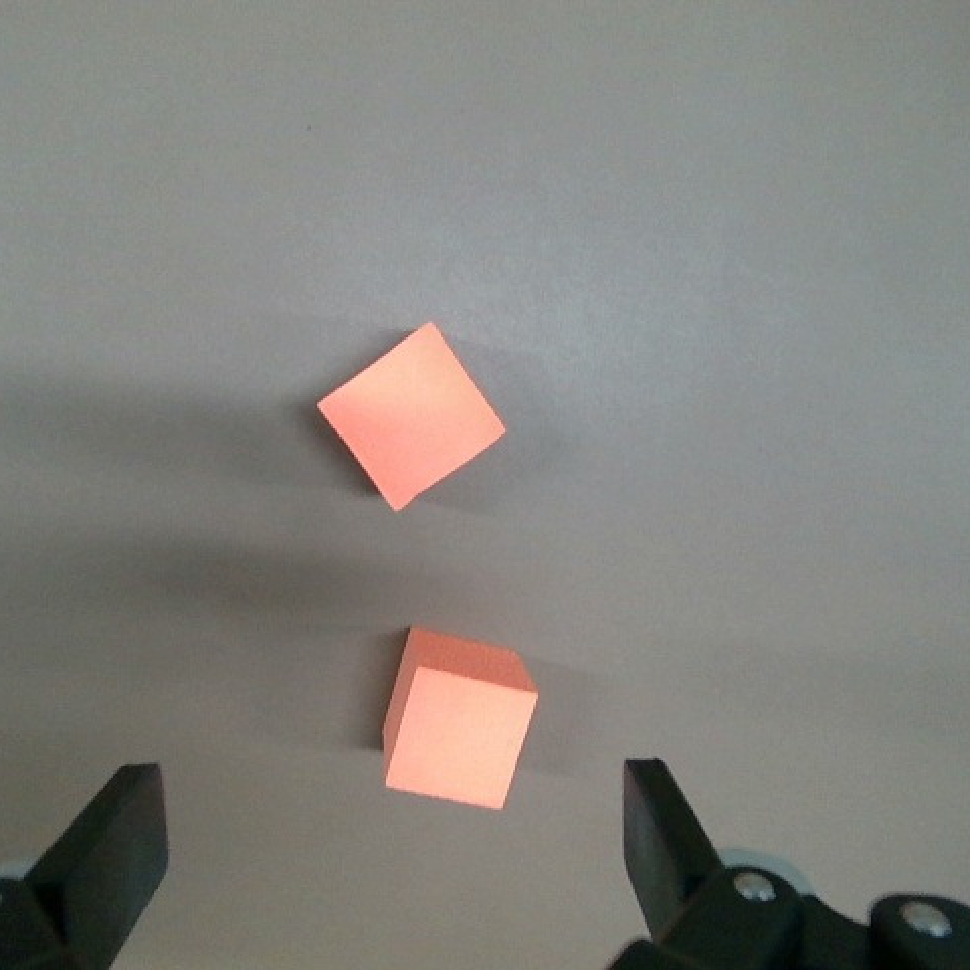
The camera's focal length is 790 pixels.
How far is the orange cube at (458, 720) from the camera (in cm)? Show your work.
Actual span ~ 8.0 cm
Edge pixels: (440, 797), (477, 642)
Apparent span = sqrt((477 - 440)**2 + (797 - 642)**2) = 159 px
Distance = focal length * actual span / apparent span = 790 * 8.0 / 159 = 39.7 cm
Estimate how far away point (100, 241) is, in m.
0.374
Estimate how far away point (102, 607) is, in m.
0.402
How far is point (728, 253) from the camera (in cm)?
40.1
